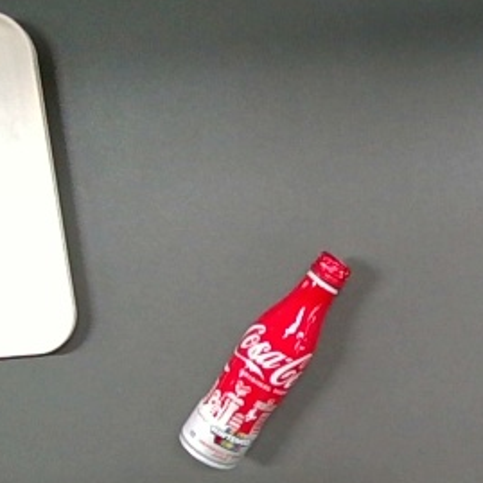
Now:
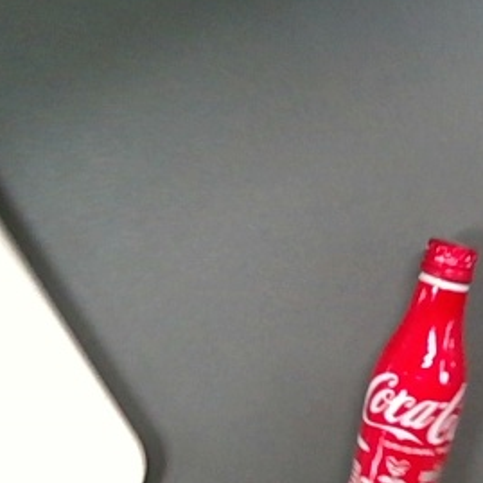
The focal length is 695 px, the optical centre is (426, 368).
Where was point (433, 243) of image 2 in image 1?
[324, 253]
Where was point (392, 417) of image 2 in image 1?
[252, 355]
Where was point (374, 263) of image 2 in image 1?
[286, 254]
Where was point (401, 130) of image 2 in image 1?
[336, 177]
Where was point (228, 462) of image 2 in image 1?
[132, 351]
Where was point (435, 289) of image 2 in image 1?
[314, 284]
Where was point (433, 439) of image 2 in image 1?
[274, 380]
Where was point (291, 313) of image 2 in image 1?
[218, 265]
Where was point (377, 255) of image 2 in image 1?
[290, 251]
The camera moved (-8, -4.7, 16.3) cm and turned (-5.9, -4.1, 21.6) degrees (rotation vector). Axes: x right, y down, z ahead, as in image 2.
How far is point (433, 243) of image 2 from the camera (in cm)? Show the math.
In image 1: (324, 253)
Lens distortion: small
Corrected for the turn = (324, 253) rotated by (5.9, 4.1, -21.6) degrees = (323, 218)
Disparity in x = 323 - 433 = -110 px
Pixels from centre = 323 - 426 = -103 px
Depth = (focal length * move right - pixels from centre * move ahead) / disparity = (695 * (-8) - (-103) * 16.3) / (-110) = (-5560 - (-1678.9)) / (-110) = -3881.1 / (-110) = 35.3 cm
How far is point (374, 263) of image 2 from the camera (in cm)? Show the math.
In image 1: (286, 254)
Lens distortion: small
Corrected for the turn = (286, 254) rotated by (5.9, 4.1, -21.6) degrees = (288, 234)
Disparity in x = 288 - 374 = -86 px
Pixels from centre = 288 - 426 = -138 px
Depth = (focal length * move right - pixels from centre * move ahead) / disparity = (695 * (-8) - (-138) * 16.3) / (-86) = (-5560 - (-2249.4)) / (-86) = -3310.6 / (-86) = 38.5 cm
